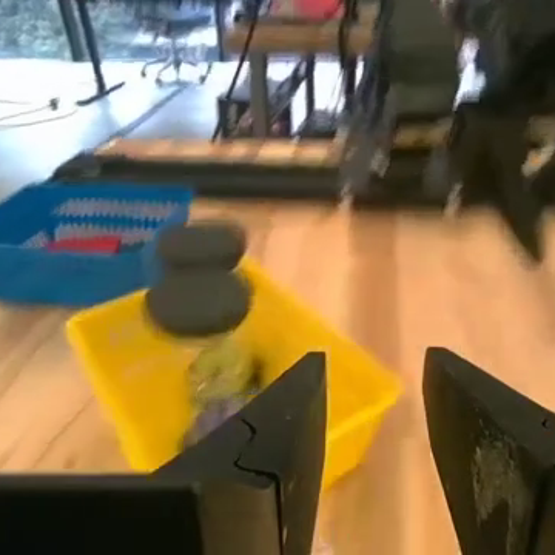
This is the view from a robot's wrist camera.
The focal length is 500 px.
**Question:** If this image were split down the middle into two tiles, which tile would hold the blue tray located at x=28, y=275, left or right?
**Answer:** Left

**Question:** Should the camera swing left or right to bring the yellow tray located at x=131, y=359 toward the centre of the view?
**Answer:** Left

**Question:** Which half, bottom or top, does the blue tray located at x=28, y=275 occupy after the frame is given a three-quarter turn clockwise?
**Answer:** Bottom

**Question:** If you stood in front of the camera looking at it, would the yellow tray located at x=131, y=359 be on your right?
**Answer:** Yes

